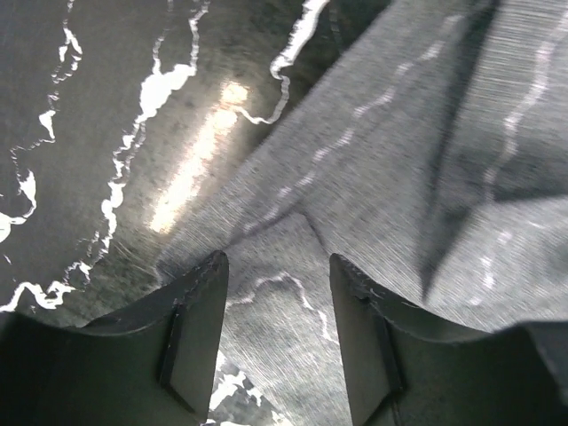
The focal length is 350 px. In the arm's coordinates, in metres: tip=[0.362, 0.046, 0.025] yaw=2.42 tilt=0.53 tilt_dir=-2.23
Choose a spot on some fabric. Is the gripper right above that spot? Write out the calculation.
Fabric: at (419, 166)
Going straight down, the gripper lands at: (282, 250)
Gap right in the picture ~ 0.057 m
Gap up in the picture ~ 0.041 m
Picture right, in the arm's axes = (cos(yaw), sin(yaw)) = (cos(2.42), sin(2.42)) = (-0.751, 0.661)
Picture up, in the arm's axes = (-sin(yaw), cos(yaw)) = (-0.661, -0.751)
Move = gap right * picture right + gap up * picture up = 0.057 * (-0.751, 0.661) + 0.041 * (-0.661, -0.751) = (-0.070, 0.007) m
Target = tip + move = (0.362, 0.046) + (-0.070, 0.007) = (0.292, 0.053) m
Length of the move = sqrt((-0.070)**2 + 0.007**2) = 0.070 m
Lined up (within 0.02 m)? 0.070 >= 0.02, so no
